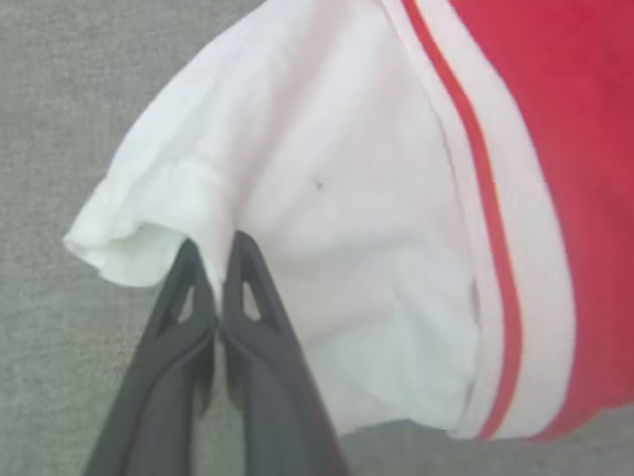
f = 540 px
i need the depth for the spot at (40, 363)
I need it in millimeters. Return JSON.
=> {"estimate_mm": 143}
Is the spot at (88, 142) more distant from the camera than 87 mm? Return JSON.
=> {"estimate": true}
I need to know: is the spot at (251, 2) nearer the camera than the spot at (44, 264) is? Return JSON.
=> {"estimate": false}
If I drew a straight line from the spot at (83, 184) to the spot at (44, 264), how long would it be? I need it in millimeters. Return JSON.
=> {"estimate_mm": 27}
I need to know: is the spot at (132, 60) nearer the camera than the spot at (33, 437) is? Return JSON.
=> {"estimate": false}
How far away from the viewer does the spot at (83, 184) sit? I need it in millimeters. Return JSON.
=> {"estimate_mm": 158}
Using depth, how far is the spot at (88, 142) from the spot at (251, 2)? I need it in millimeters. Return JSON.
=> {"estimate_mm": 75}
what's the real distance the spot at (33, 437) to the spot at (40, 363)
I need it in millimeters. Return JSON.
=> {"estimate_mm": 20}
